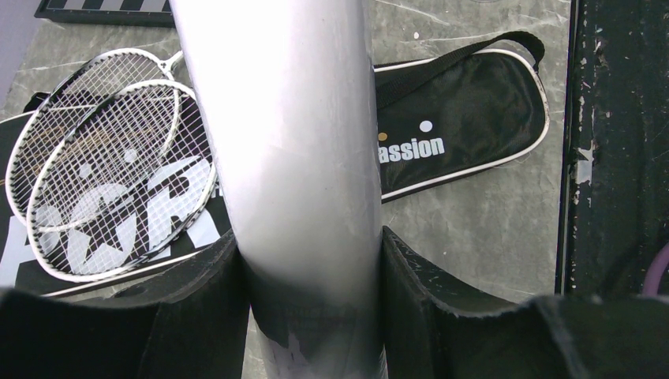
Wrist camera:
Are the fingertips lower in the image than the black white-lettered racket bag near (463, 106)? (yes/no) yes
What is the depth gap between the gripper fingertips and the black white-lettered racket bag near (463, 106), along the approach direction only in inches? ~6.3 inches
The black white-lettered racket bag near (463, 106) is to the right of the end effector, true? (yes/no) yes
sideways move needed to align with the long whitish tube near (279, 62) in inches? 0.3 inches to the left
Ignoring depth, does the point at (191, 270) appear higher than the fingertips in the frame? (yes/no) no
